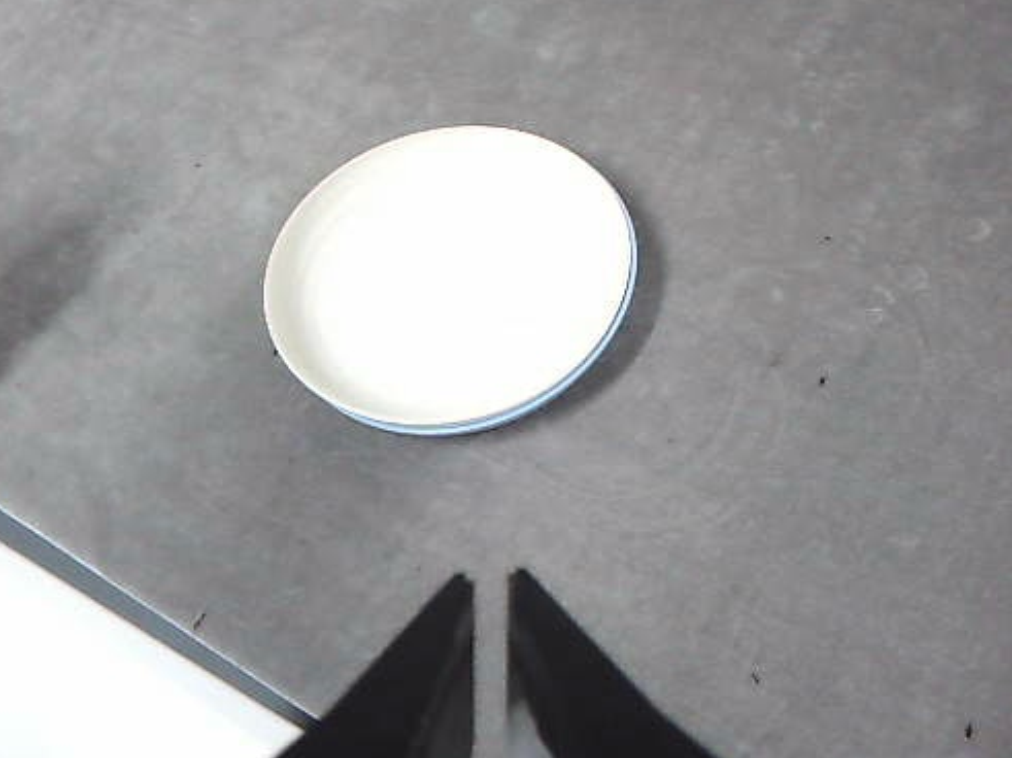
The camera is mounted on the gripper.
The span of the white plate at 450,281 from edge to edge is 19.7 centimeters.
